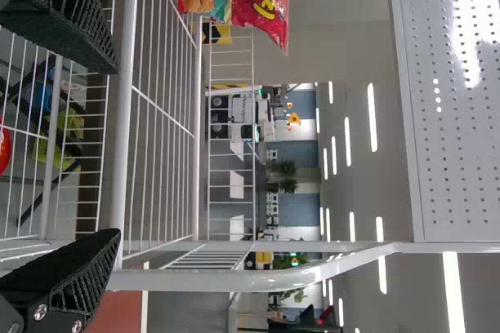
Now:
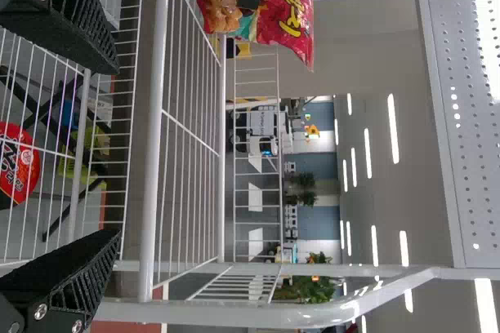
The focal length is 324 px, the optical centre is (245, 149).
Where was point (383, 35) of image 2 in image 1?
[362, 23]
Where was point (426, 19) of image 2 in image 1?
[396, 6]
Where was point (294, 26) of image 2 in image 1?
[268, 9]
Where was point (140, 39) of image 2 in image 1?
[114, 18]
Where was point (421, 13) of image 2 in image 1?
[392, 0]
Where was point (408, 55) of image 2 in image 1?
[385, 44]
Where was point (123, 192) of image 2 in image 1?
[98, 172]
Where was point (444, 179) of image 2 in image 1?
[409, 159]
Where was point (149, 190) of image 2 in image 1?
[118, 164]
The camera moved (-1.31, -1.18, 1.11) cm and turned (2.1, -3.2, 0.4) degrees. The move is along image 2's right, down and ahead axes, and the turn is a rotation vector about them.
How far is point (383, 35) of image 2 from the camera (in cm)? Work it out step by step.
Match in image 1: (362, 23)
Lens distortion: small
With the camera's turn undone = (362, 23) rotated by (-2.1, 3.2, -0.4) degrees = (380, 33)
Parallax in x = 380 - 383 = -3 px, too small to triangulate
Depth by eye ≈ 158.8 cm
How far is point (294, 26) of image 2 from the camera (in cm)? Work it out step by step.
Match in image 1: (268, 9)
Lens distortion: small
With the camera's turn undone = (268, 9) rotated by (-2.1, 3.2, -0.4) degrees = (285, 22)
Parallax in x = 285 - 294 = -9 px, too small to triangulate
Depth by eye ≈ 49.7 cm
